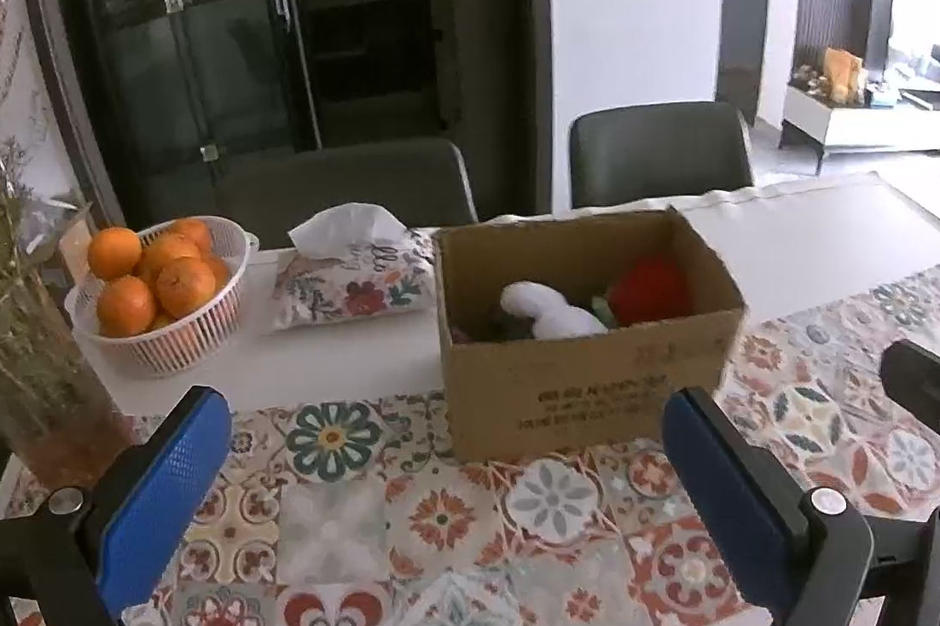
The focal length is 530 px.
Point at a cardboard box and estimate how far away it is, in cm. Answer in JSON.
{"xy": [520, 395], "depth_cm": 37.8}
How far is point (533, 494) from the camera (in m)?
0.400
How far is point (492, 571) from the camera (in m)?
0.344
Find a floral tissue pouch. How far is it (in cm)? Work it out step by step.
Location: (374, 280)
Edges: (347, 248), (357, 317)
Size in pixels = sqrt((357 - 347)^2 + (317 - 248)^2) = 70 px
True size: about 8.1 cm
Depth = focal length * true size / size in pixels = 530 * 8.1 / 70 = 61.3 cm
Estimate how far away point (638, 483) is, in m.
0.394
